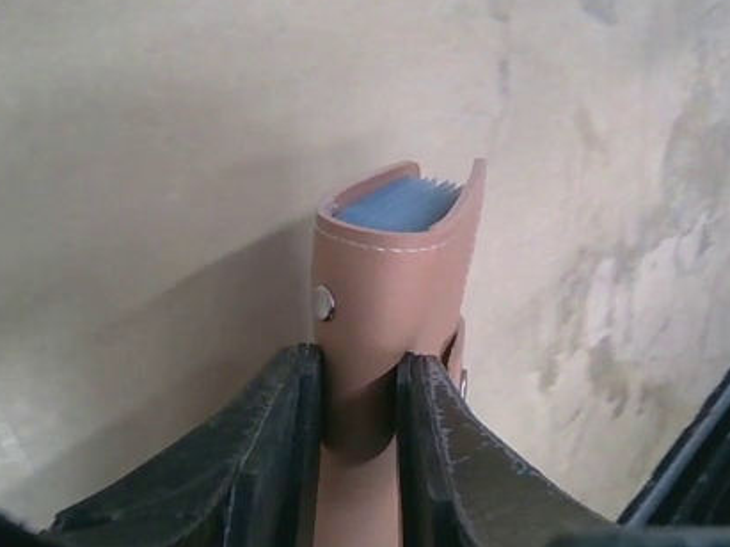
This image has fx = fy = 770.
the spot at pixel [45, 407] depth (from camera) ... 181mm
3D dist the spot at pixel [45, 407] to the spot at pixel [645, 160] ... 304mm
Euclidean distance the spot at pixel [341, 396] to the spot at pixel [560, 27] ... 228mm
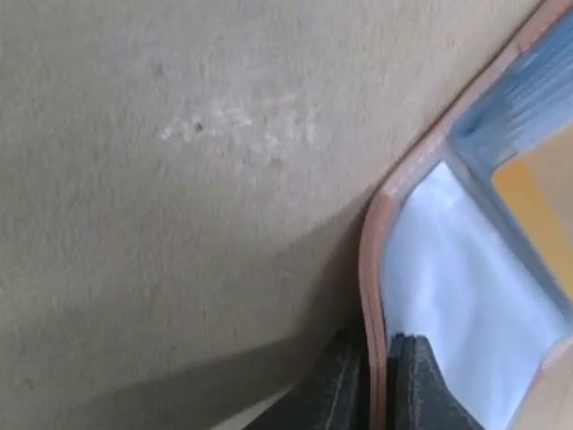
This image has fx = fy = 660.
the spot at pixel [346, 221] depth (from camera) ... 136mm
3D dist the spot at pixel [32, 241] to the spot at pixel [563, 259] ... 122mm
Euclidean distance the spot at pixel [361, 256] to the spot at pixel [424, 340] ... 22mm
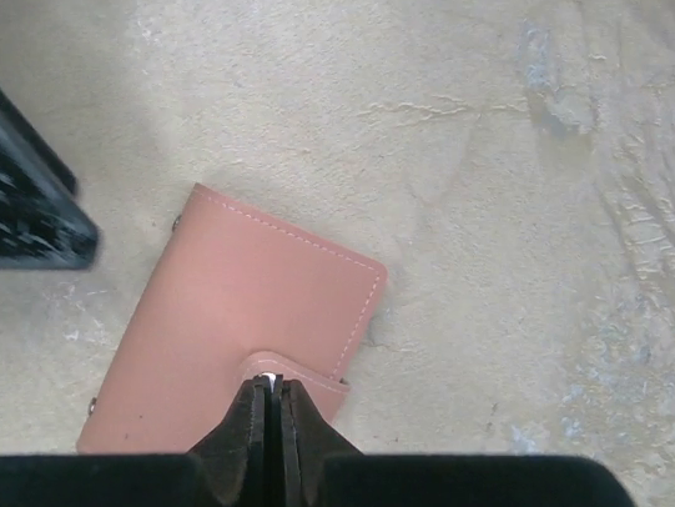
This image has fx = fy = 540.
the spot at pixel [301, 433] depth (from camera) ... 95mm
3D dist the spot at pixel [35, 179] to the spot at pixel [15, 114] ... 55mm
Euclidean distance the spot at pixel [422, 104] to the spot at pixel [36, 176] ... 134mm
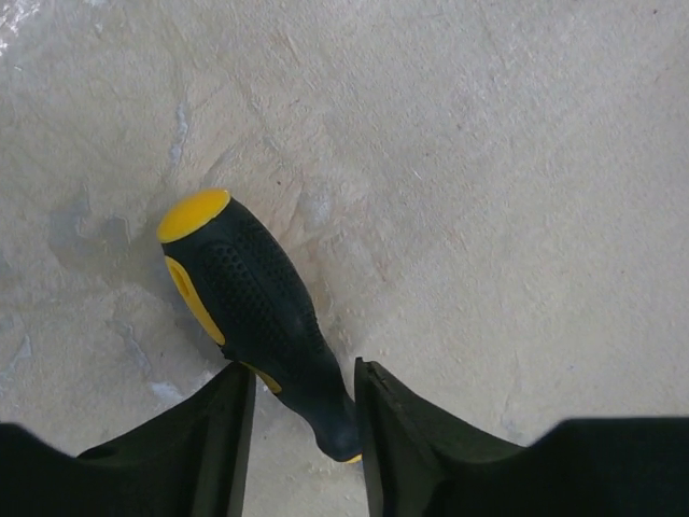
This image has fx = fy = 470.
the spot at pixel [534, 208] depth (from camera) ... 159mm
3D dist the spot at pixel [576, 353] to the spot at pixel [108, 366] ... 171mm
Euclidean distance the spot at pixel [6, 107] to the spot at pixel [28, 302] ... 55mm
